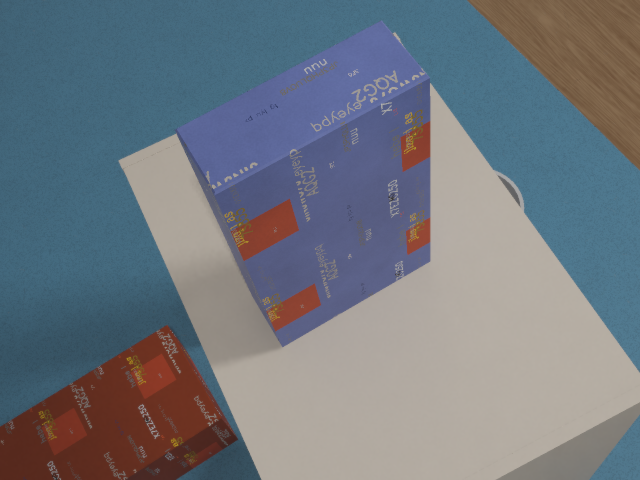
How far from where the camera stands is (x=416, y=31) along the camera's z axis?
2.975ft

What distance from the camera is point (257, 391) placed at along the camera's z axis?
0.434 m

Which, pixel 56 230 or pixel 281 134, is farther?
pixel 56 230

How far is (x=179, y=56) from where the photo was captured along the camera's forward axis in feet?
3.051

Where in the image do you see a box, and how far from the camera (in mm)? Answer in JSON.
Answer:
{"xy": [322, 179], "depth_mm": 334}

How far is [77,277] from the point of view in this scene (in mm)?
815

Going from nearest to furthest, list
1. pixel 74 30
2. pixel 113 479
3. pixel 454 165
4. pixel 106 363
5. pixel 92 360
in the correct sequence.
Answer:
pixel 454 165 < pixel 113 479 < pixel 106 363 < pixel 92 360 < pixel 74 30

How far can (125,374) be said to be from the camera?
2.261 feet

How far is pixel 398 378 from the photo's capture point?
42.8 cm

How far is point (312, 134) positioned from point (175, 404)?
415 mm

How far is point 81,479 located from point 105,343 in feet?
0.510

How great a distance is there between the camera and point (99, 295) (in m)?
0.803

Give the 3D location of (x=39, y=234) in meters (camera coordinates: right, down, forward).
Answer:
(-0.281, -0.006, 0.843)

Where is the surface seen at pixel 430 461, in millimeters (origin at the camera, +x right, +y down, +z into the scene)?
(53, 107, 407)

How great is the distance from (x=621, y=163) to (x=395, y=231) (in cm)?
47.6

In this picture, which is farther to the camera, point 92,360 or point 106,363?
point 92,360

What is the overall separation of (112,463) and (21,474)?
0.073m

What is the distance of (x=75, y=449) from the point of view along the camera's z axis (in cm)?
66.5
